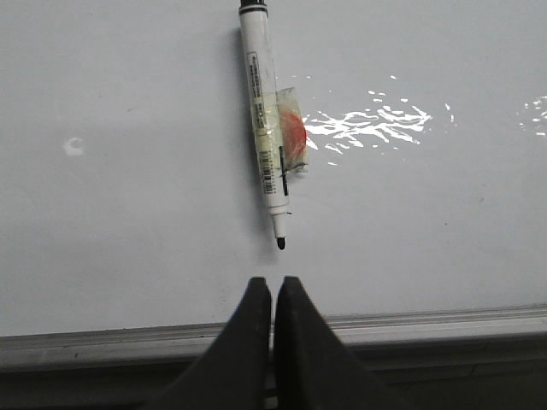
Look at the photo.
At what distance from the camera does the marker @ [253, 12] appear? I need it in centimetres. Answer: Approx. 21.4 cm.
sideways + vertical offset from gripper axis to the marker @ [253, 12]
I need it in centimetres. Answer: Left 0.8 cm, up 8.0 cm.
